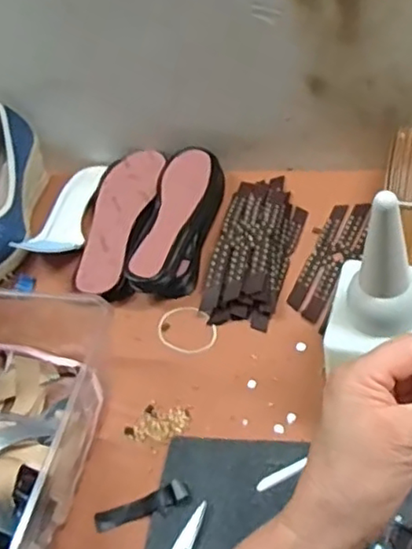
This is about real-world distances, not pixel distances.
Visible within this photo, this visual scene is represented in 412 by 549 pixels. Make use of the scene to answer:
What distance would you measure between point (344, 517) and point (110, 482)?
39.9 cm

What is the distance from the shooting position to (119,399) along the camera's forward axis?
702 mm

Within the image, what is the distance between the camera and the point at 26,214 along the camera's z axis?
0.894 m

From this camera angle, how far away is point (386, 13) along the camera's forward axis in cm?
68.6

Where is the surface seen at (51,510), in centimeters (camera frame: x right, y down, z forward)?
(-13.7, 21.6, 59.4)

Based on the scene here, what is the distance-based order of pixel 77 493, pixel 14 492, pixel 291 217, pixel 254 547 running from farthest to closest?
pixel 291 217, pixel 77 493, pixel 14 492, pixel 254 547

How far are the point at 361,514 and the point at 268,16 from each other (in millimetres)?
599

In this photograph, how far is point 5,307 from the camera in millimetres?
786

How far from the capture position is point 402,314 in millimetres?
535

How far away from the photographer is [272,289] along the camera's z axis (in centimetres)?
72.9

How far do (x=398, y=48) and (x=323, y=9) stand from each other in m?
0.099

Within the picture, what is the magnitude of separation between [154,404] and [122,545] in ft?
0.483

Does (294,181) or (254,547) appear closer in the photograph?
(254,547)

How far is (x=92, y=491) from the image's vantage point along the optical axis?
63.4 centimetres

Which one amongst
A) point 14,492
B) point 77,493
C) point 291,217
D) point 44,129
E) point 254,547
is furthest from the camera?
point 44,129

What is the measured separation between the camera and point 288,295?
28.69 inches

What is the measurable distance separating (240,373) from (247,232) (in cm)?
18.2

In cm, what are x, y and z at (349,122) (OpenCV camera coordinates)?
(18.7, -19.6, 79.9)

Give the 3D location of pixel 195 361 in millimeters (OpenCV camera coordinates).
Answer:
(-9, 99, 719)

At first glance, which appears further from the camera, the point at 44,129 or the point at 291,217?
the point at 44,129

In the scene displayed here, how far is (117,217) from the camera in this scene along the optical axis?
843mm

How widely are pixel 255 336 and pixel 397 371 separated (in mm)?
410
